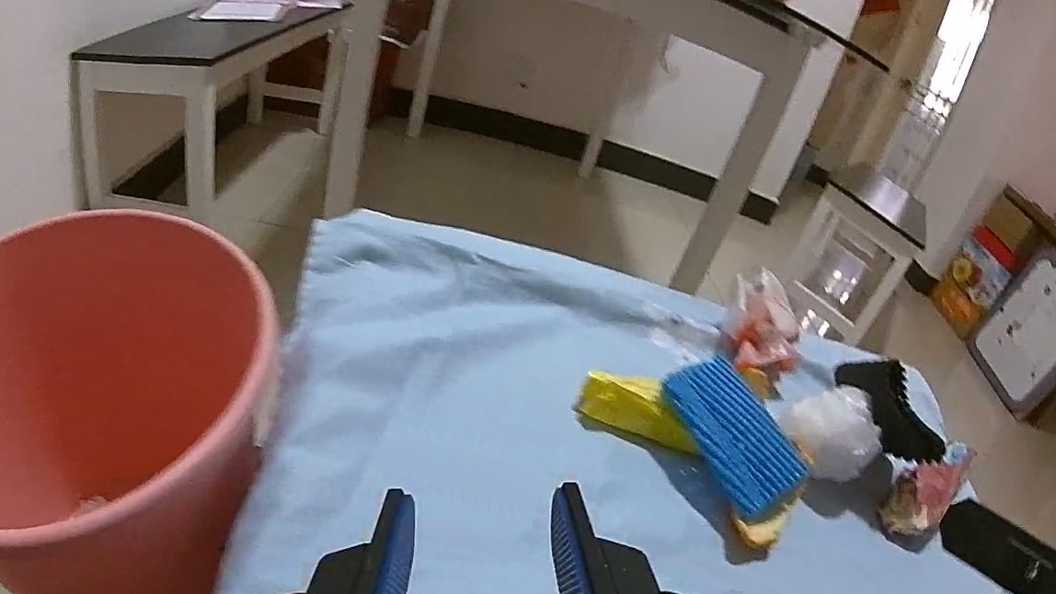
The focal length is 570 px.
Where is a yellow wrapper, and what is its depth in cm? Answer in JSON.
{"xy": [627, 401], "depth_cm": 28.9}
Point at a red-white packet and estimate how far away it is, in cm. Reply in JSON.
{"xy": [761, 318], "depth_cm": 35.0}
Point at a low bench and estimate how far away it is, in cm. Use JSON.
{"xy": [204, 47], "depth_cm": 78.8}
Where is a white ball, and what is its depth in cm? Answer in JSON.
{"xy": [839, 433], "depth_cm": 27.6}
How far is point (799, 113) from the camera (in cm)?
174.2
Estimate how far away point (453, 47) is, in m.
1.70
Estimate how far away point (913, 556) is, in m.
0.27
